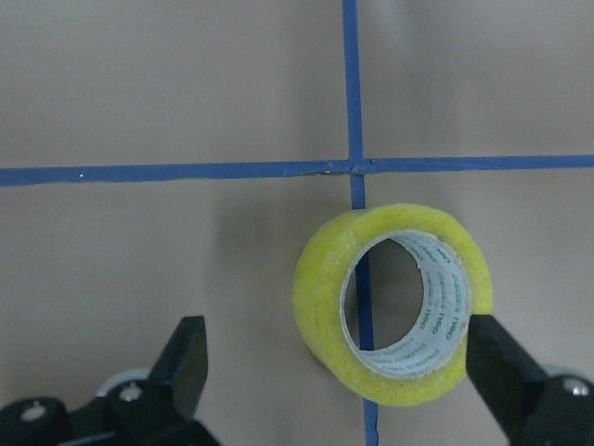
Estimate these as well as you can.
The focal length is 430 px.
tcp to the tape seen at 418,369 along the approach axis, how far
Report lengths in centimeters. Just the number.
7.8

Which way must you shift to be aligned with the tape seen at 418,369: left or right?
right

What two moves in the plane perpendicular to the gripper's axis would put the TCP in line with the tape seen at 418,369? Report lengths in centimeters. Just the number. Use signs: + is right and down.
[5.1, 6.2]

